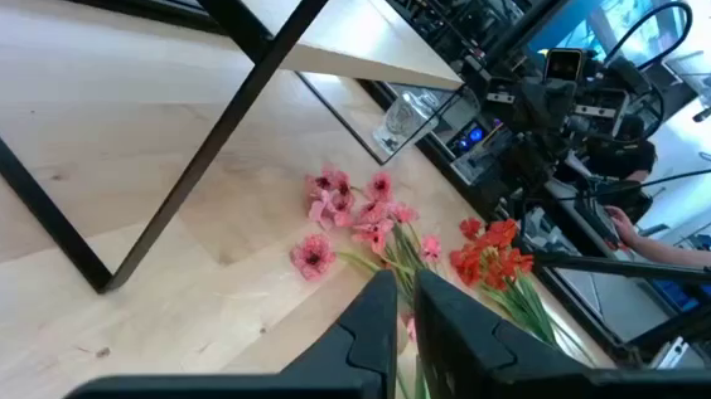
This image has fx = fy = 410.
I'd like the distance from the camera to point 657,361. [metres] 0.611
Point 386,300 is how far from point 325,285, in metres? 0.228
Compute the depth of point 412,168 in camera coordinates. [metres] 0.629
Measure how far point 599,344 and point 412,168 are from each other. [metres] 0.437
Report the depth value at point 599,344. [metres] 0.667
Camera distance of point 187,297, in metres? 0.220
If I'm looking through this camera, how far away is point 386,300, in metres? 0.083
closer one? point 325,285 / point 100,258 point 100,258
